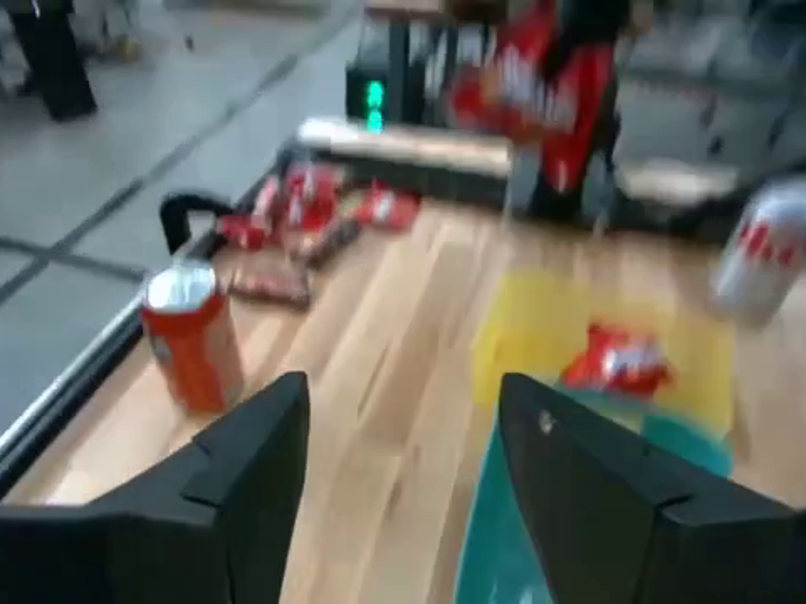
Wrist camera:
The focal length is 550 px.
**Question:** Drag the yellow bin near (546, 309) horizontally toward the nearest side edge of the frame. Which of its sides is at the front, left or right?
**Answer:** right

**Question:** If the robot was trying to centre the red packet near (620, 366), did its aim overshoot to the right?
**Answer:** no

